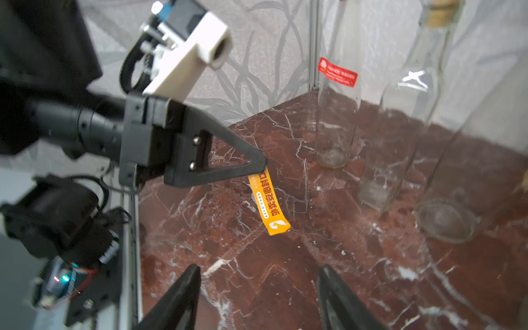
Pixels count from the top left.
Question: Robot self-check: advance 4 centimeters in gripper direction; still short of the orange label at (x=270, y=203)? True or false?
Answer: true

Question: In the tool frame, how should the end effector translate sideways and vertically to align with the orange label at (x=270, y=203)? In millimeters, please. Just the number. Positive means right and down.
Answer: (10, 21)

